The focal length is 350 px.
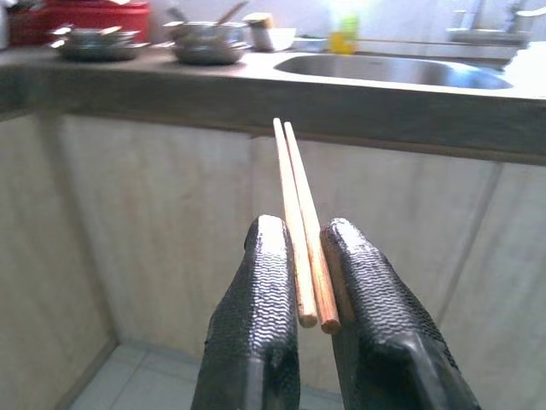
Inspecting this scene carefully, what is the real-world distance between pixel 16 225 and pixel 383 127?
0.69 metres

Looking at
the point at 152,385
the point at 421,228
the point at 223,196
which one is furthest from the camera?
the point at 152,385

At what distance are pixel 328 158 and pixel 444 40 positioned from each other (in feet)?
2.02

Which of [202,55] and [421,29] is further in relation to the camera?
[421,29]

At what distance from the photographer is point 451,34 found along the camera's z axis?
0.82m

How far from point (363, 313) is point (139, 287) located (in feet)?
3.01

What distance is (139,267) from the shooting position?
0.85 metres

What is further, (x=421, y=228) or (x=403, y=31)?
(x=403, y=31)

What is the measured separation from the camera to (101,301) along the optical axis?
931 millimetres

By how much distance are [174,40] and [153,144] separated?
0.19 m

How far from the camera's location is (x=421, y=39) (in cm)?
93.2

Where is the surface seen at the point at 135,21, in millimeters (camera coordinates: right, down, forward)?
(-368, -477, 918)

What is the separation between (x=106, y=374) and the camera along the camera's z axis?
0.93m

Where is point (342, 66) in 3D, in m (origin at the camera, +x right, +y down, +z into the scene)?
(0.185, -0.365, 0.937)

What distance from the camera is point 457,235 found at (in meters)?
0.58

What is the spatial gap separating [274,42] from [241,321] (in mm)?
966

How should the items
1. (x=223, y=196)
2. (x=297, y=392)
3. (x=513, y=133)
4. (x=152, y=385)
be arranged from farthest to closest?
(x=152, y=385) → (x=223, y=196) → (x=513, y=133) → (x=297, y=392)

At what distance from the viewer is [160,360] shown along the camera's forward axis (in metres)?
0.97

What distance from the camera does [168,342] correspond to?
0.96 m

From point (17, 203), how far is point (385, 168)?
669 mm

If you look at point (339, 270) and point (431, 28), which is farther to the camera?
point (431, 28)

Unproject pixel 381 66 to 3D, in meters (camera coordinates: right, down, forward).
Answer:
(0.288, -0.361, 0.926)

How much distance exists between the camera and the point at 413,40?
937 millimetres
